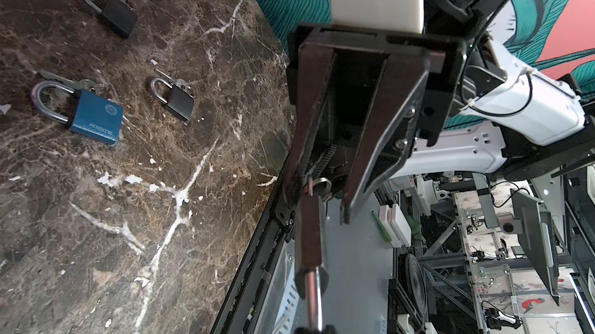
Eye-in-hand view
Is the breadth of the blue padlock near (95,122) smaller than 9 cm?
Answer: Yes
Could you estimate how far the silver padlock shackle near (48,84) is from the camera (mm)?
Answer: Roughly 228 mm
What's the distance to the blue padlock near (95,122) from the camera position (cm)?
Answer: Roughly 24.8 cm
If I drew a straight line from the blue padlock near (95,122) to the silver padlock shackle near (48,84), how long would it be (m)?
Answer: Roughly 0.040 m
